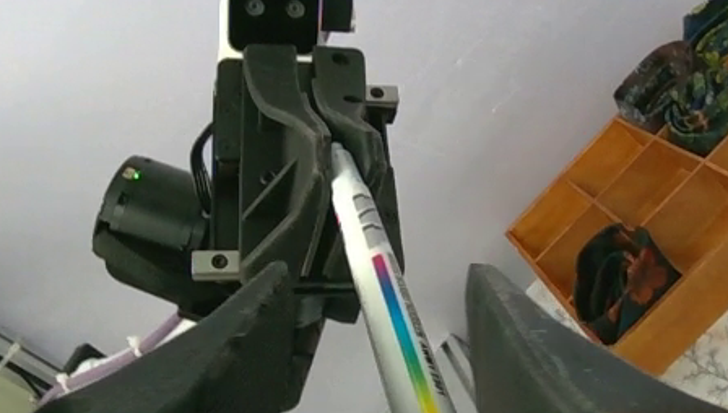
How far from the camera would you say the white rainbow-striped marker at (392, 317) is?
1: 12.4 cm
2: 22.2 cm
1: 12.4 cm
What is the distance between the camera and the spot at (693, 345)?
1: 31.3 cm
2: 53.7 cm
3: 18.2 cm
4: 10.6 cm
2: 53.7 cm
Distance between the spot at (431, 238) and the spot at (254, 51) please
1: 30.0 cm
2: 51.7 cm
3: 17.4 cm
2: 51.7 cm
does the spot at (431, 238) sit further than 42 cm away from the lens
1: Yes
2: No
1: Yes
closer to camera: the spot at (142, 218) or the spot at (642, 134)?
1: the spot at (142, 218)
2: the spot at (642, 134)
1: the spot at (142, 218)
